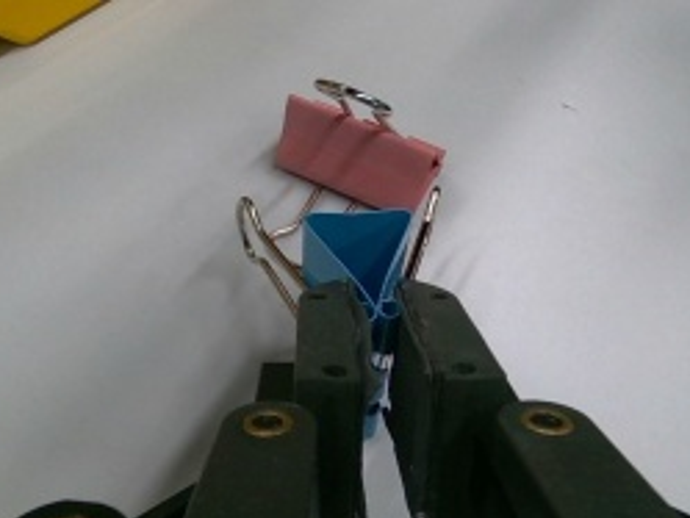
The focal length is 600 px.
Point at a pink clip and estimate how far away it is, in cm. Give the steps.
Pixel: (342, 150)
Opposite edges: (286, 115), (433, 180)
Size in the image = sqrt((433 - 286)^2 + (180 - 115)^2) = 161 px
Actual size ≈ 4.3 cm
Distance = focal length * actual size / size in the image = 600 * 4.3 / 161 = 16.0 cm
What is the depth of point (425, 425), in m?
0.083
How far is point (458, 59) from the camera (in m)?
0.208
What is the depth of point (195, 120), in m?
0.180
